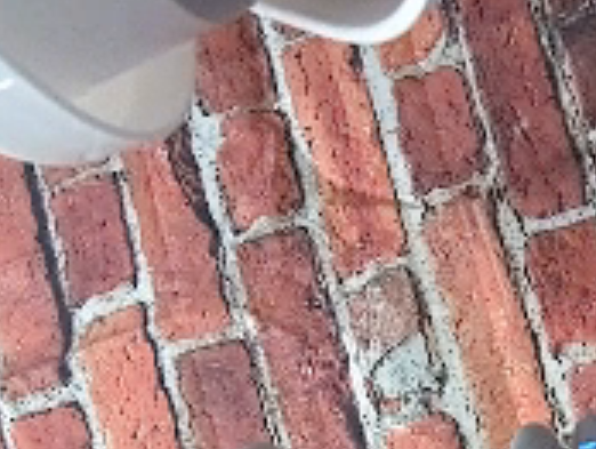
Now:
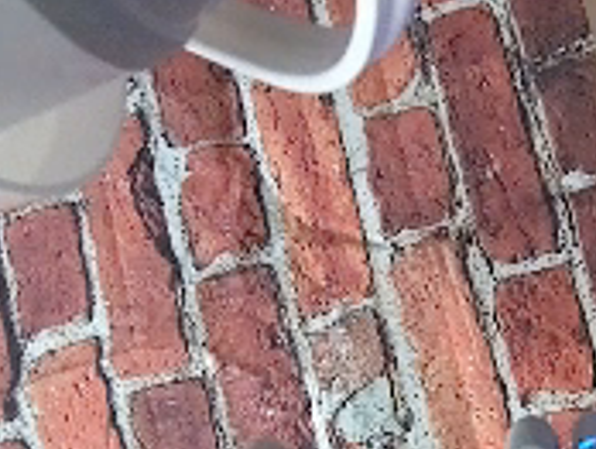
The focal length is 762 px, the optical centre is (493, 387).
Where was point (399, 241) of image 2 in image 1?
[430, 200]
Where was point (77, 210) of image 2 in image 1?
[117, 180]
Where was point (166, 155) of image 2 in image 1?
[201, 124]
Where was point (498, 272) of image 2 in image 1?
[528, 227]
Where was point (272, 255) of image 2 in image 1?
[307, 217]
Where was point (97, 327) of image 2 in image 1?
[142, 292]
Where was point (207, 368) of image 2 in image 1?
[248, 330]
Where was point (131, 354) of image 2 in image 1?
[176, 318]
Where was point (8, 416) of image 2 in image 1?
[62, 381]
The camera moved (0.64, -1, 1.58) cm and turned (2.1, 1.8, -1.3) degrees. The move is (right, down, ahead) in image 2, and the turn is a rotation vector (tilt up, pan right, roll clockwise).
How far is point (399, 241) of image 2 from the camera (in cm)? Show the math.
Same point in image 1: (430, 200)
Lens distortion: small, but non-square pixels can throw off triangulation
Depth ≈ 55.3 cm
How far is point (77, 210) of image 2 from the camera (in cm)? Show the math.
Same point in image 1: (117, 180)
Lens distortion: small, but non-square pixels can throw off triangulation
Depth ≈ 57.0 cm
